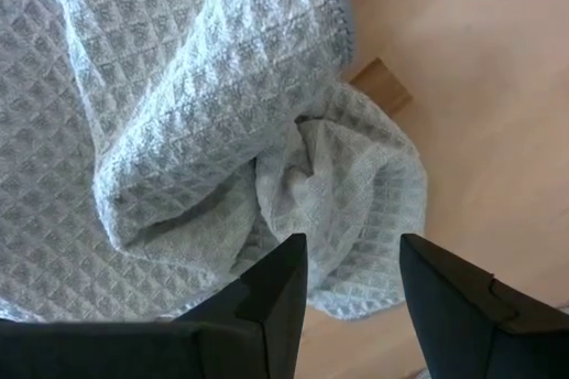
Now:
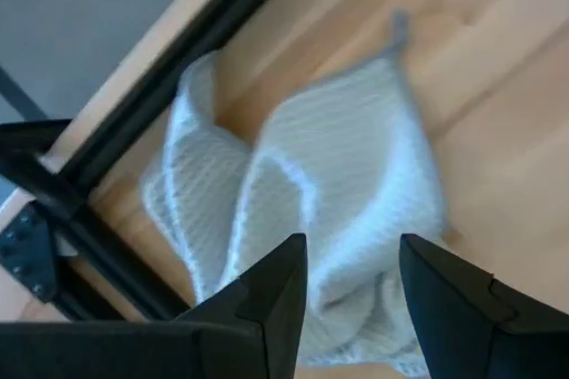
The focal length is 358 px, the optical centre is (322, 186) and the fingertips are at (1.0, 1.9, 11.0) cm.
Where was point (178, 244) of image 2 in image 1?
out of view
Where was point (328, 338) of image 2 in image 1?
[156, 285]
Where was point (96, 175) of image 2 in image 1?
out of view
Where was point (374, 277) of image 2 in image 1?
[242, 168]
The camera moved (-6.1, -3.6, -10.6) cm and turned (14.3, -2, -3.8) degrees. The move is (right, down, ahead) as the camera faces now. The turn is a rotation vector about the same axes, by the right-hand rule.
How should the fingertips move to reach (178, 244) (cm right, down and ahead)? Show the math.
In image 1: out of view, so can't triangulate
Estimated depth ≈ 24.8 cm
Right of the camera = (x - centre x) * depth / focal length = (178 - 322) * 24.8 / 358 = -10.0 cm
Down from the camera = (y - centre y) * depth / focal length = (244 - 186) * 24.8 / 358 = 4.0 cm
From the fingertips = (right, down, depth) - fingertips = (-10.0, 4.0, 24.8) - (1.0, 1.9, 11.0) = (-11.0, 2.1, 13.8) cm
If I closed now, would that point be between the fingertips? no
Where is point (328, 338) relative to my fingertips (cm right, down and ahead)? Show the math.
In image 1: (156, 285)
Lens distortion: small
Corrected for the turn = (156, 285) rotated by (-14.3, 2, 3.8) degrees = (145, 375)
Shift in x = 145 - 328 = -183 px
Pixels from centre = 145 - 322 = -177 px
Depth = (focal length * move right - pixels from centre * move ahead) / shift = (358 * (-6.1) - (-177) * (-10.6)) / (-183) = (-2183.8 - 1876.2) / (-183) = -4060 / (-183) = 22.2 cm
Right of the camera = (x - centre x) * depth / focal length = (328 - 322) * 22.2 / 358 = 0.4 cm
Down from the camera = (y - centre y) * depth / focal length = (338 - 186) * 22.2 / 358 = 9.4 cm
From the fingertips = (right, down, depth) - fingertips = (0.4, 9.4, 22.2) - (1.0, 1.9, 11.0) = (-0.6, 7.5, 11.2) cm
If I closed now, would that point be between the fingertips? no
